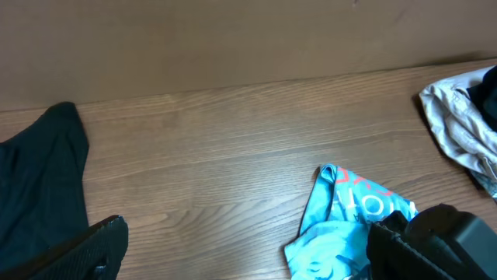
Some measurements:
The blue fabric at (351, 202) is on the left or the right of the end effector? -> To line up with the blue fabric at (351, 202), the gripper must shift right.
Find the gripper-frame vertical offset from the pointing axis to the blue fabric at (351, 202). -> The up/down move of the end effector in its own frame that lines it up with the blue fabric at (351, 202) is 229 millimetres down.
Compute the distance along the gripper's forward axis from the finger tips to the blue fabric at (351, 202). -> The blue fabric at (351, 202) lies ahead of the gripper tips, along the gripper axis, by 289 millimetres.
